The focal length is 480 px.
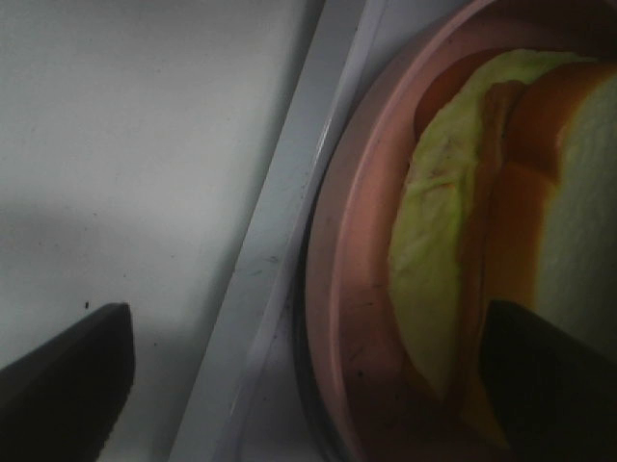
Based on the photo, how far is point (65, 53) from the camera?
16.4 cm

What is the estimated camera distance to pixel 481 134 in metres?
0.175

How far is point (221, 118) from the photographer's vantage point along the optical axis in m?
0.198

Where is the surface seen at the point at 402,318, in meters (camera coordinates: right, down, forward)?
(0.035, 0.039, 0.178)

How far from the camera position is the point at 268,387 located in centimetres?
17.7

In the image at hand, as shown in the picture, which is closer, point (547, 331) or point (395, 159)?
point (547, 331)

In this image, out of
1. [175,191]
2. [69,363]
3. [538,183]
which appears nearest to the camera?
[69,363]

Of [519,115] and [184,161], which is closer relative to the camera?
[519,115]

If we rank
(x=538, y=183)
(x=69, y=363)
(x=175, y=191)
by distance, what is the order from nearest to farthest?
(x=69, y=363), (x=538, y=183), (x=175, y=191)

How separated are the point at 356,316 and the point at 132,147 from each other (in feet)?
0.344

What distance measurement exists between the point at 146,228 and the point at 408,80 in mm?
114

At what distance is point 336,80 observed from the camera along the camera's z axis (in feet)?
0.563

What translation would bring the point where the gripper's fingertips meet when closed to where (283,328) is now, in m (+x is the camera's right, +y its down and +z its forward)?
(-0.009, 0.011, 0.055)

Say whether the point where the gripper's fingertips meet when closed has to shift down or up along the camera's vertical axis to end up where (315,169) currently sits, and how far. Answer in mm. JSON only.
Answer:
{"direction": "up", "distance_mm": 46}

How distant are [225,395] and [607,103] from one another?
0.547 ft

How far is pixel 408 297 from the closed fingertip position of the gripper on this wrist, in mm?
68

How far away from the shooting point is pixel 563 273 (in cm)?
17.0

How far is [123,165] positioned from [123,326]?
0.276 ft

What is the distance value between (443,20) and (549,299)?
10.2cm

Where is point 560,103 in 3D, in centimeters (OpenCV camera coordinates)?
(8.4, -3.7, 16.2)

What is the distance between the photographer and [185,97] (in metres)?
0.188

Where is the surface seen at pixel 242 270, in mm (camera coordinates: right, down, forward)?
(-26, 23, 187)

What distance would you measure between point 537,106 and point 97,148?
0.155m

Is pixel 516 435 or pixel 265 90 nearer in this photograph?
pixel 516 435

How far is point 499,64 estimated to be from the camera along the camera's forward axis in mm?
179

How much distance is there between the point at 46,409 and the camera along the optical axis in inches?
3.22

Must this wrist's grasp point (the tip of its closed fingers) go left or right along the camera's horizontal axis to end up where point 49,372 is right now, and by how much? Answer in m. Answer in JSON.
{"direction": "left", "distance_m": 0.045}
